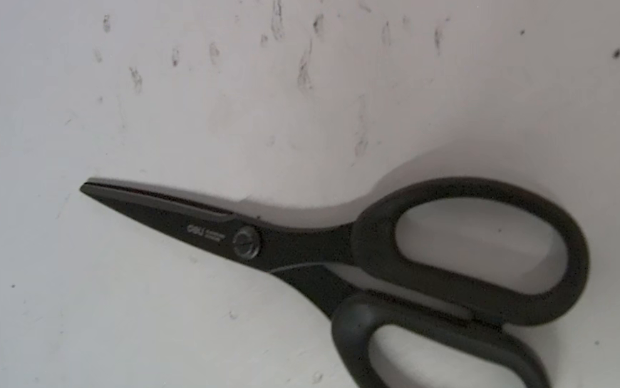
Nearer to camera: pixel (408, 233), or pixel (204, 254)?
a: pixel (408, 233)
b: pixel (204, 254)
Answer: a
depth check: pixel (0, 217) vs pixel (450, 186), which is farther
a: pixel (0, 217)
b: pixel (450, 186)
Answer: a
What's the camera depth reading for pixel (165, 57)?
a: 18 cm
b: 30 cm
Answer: a
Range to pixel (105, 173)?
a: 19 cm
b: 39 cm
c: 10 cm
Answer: a
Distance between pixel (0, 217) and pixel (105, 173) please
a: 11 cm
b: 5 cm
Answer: b
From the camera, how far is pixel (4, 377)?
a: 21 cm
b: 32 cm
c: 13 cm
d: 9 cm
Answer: a
